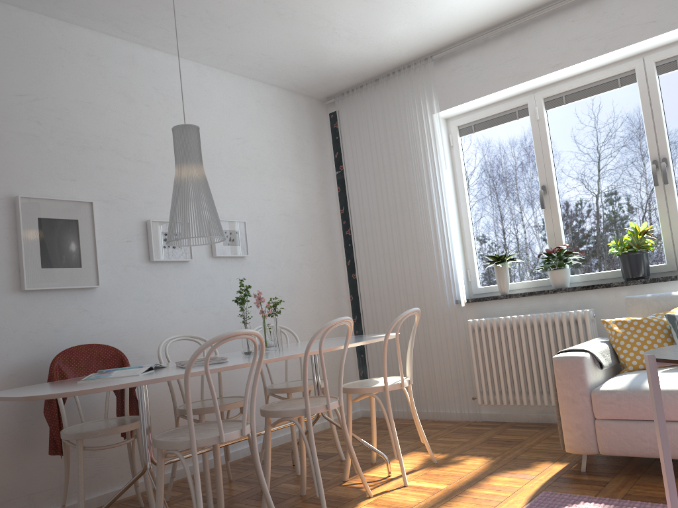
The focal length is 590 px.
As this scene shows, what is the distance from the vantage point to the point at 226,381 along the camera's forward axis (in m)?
4.17

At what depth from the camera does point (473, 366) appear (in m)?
4.46

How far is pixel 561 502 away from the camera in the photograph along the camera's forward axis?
101 inches

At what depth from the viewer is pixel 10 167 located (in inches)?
128

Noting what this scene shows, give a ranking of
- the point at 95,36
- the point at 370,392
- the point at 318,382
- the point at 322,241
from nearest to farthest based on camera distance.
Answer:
the point at 370,392 < the point at 318,382 < the point at 95,36 < the point at 322,241

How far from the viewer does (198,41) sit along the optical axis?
4.05 metres

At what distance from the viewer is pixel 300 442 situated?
3.09 meters

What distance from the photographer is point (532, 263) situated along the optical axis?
4489mm

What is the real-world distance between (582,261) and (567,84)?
1290 millimetres

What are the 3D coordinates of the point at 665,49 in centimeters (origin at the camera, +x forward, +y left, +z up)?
(386, -215, 141)

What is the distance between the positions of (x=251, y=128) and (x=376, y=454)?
8.80ft

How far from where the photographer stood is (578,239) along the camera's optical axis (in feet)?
14.0

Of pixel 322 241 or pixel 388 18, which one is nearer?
pixel 388 18

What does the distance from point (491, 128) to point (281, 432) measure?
2908 millimetres

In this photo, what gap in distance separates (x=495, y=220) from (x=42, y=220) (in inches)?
127

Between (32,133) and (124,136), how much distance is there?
583 millimetres

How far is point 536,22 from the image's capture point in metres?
4.19

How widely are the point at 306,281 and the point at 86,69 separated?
2273mm

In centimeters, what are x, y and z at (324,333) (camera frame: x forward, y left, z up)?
(273, 7, -32)

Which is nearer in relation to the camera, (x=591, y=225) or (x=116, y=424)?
(x=116, y=424)

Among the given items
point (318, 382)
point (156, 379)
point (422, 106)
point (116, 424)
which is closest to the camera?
point (156, 379)

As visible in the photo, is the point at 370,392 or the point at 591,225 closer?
the point at 370,392

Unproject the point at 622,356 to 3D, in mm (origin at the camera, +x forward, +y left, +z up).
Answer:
(3150, -1522, -494)
